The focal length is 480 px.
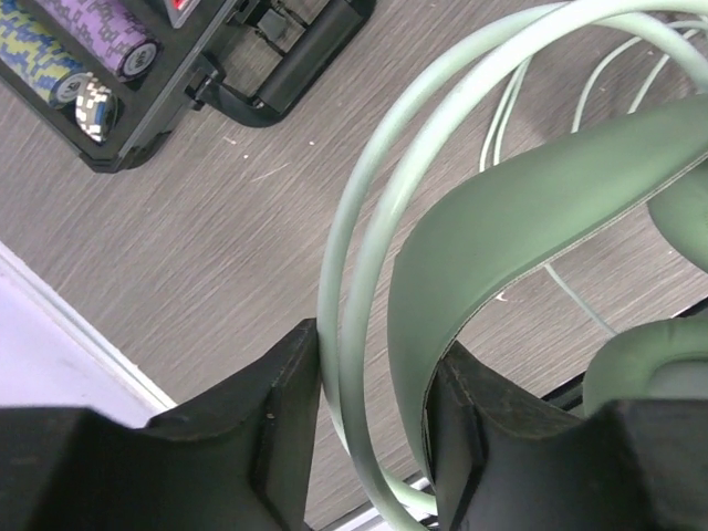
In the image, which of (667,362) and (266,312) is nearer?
(667,362)

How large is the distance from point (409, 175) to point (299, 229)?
297mm

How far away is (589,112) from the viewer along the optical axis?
32.2 centimetres

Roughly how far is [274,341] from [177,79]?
0.758ft

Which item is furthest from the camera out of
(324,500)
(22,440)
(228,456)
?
(324,500)

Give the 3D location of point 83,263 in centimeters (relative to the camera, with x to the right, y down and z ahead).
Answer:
(-25.2, -0.1, 45.7)

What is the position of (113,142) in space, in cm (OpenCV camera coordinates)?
(-17.1, -8.8, 34.9)

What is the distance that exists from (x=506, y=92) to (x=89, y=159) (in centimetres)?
30.5

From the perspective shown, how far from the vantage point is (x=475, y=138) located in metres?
0.344

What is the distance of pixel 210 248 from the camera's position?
423mm

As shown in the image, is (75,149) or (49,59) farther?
(75,149)

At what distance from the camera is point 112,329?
477mm

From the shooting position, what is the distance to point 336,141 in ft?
1.201

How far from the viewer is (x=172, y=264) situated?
0.437 meters

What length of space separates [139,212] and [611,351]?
381 mm

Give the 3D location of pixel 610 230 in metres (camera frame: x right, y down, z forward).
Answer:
(0.191, -0.026, 0.346)

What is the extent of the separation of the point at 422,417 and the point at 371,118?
0.928 ft

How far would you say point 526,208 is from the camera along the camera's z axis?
0.358 feet

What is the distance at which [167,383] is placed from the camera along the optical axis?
48.7cm

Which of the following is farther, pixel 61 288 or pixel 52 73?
pixel 61 288

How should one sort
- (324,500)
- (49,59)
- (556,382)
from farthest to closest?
(324,500)
(556,382)
(49,59)

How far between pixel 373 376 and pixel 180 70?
0.288 m

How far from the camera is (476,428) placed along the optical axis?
0.075 meters
